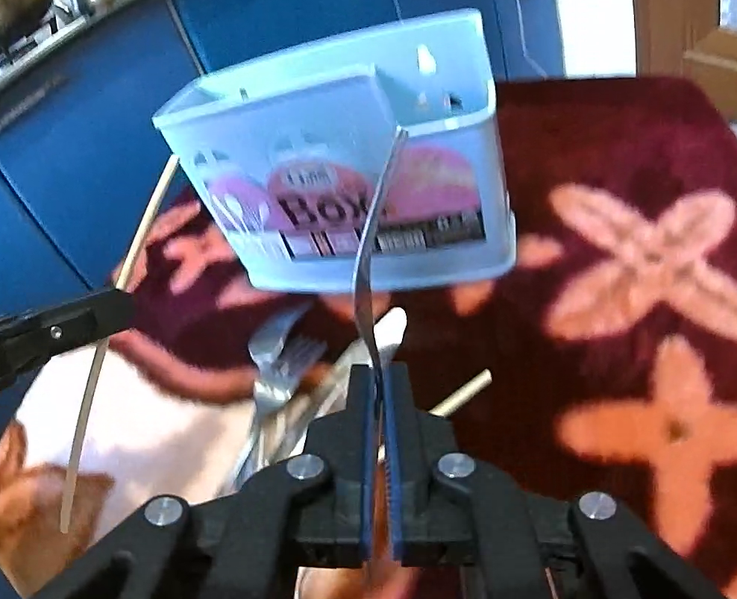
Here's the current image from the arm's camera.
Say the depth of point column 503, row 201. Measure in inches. Around 9.4 inches.
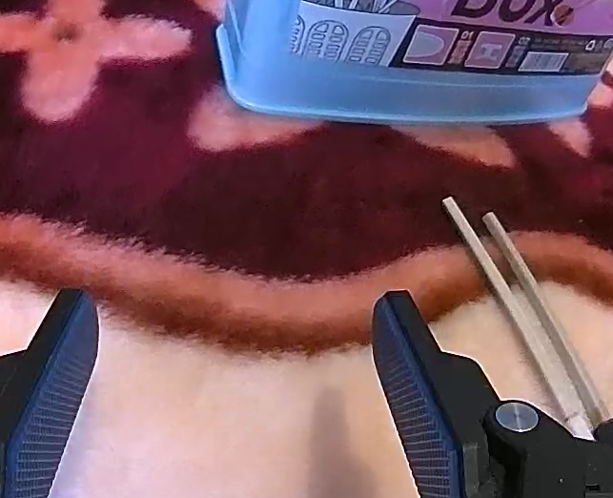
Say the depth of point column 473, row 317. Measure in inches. Around 7.2 inches.
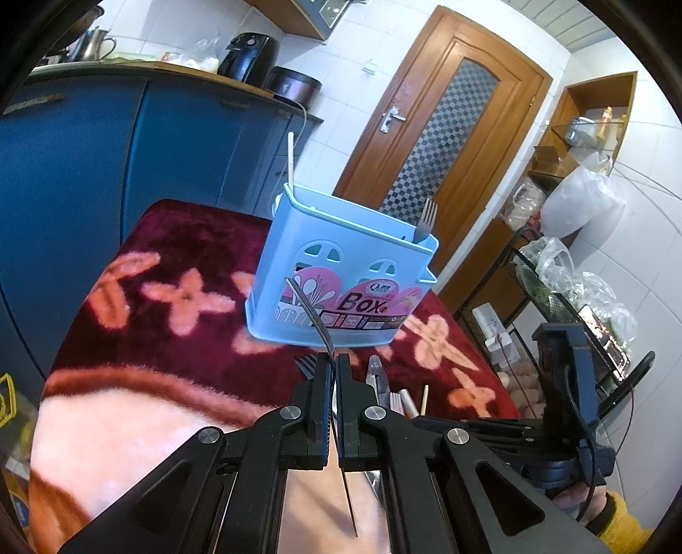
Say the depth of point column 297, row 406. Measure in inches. Around 3.2 inches.
